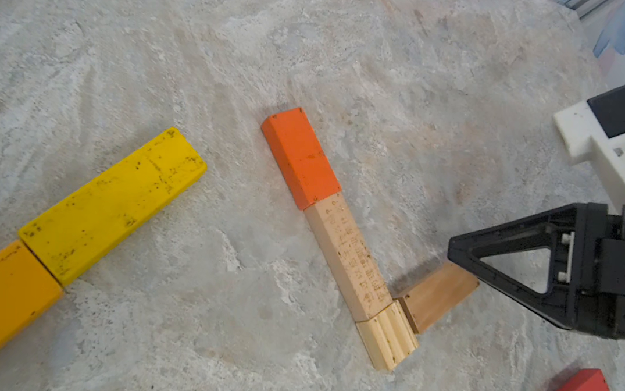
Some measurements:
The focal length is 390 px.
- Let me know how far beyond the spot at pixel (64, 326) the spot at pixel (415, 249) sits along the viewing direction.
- 12.8 cm
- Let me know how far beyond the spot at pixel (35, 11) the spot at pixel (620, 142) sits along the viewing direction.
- 4.6 cm
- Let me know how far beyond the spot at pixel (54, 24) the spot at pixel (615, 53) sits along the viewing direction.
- 42.4 cm
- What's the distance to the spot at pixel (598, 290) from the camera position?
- 22.2 cm
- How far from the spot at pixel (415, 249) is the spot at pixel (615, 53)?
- 56.8 cm
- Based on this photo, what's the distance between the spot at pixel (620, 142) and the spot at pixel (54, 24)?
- 34.4 cm
